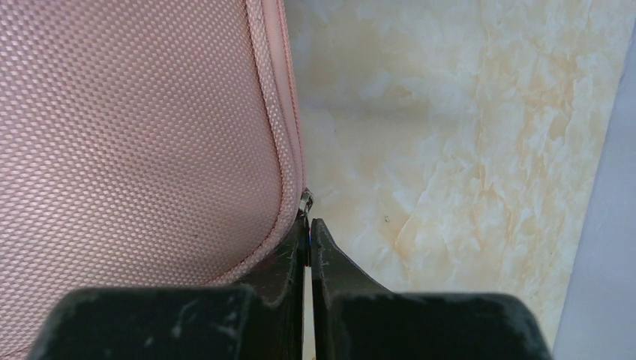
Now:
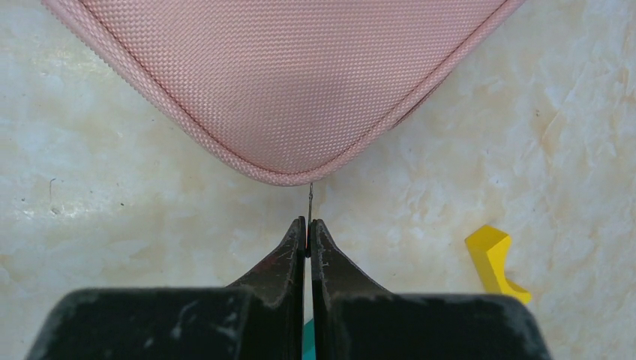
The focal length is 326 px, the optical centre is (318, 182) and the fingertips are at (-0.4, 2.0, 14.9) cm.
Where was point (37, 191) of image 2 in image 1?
out of view
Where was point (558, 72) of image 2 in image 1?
[406, 174]
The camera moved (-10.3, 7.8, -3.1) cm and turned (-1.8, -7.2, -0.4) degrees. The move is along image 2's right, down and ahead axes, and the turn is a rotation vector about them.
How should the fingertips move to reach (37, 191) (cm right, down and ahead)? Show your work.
Match in image 1: out of view, so can't triangulate
Depth by eye ≈ 18.1 cm
Right of the camera ≈ -15.9 cm
Down from the camera ≈ 0.5 cm
Offset = (right, down, depth) − fingertips = (-15.9, 0.5, 18.1) − (-0.4, 2.0, 14.9) = (-15.5, -1.5, 3.2) cm
Between the fingers? no
